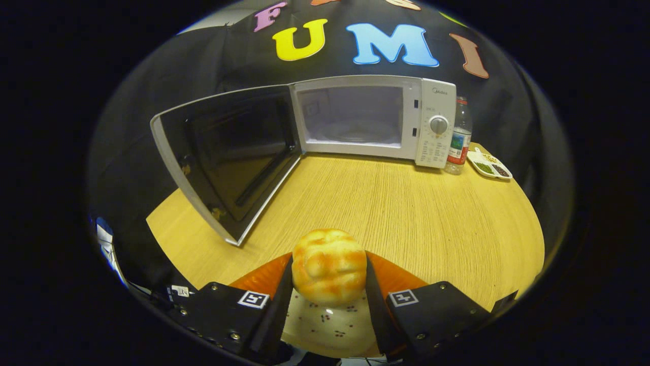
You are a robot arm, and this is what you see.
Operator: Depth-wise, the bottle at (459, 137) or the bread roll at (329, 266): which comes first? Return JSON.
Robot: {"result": "bread roll"}
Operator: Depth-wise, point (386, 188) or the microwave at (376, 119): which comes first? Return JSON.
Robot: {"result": "point (386, 188)"}
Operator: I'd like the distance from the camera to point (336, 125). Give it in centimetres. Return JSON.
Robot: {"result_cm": 41.3}
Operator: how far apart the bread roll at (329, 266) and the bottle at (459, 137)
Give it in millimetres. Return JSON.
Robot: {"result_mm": 390}
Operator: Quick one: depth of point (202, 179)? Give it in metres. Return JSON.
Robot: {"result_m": 0.158}
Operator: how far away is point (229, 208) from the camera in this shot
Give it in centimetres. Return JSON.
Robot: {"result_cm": 20.9}
